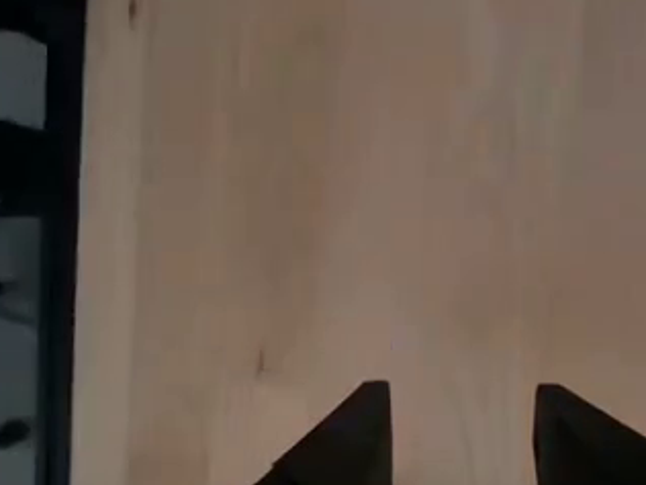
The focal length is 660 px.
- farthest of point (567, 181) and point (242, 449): Point (242, 449).
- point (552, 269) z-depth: 26.2 cm.
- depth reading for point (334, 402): 31.1 cm.
